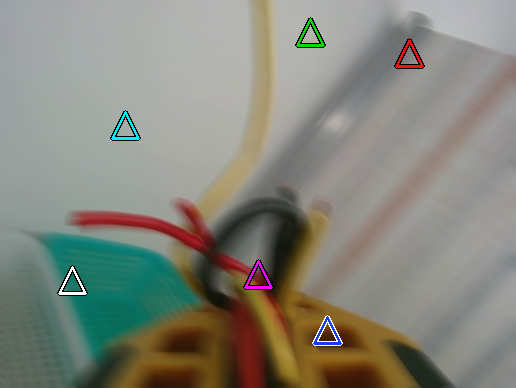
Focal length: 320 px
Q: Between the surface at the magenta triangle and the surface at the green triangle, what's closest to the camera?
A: surface at the magenta triangle
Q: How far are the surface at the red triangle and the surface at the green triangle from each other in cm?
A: 30.0
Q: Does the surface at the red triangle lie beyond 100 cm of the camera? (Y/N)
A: N
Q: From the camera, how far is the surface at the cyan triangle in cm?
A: 54.8
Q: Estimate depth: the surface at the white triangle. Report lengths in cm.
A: 54.2
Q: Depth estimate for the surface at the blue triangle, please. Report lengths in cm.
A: 7.1
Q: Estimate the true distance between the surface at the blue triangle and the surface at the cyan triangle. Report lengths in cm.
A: 55.5
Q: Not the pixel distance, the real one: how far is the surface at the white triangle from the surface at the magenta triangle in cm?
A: 57.8
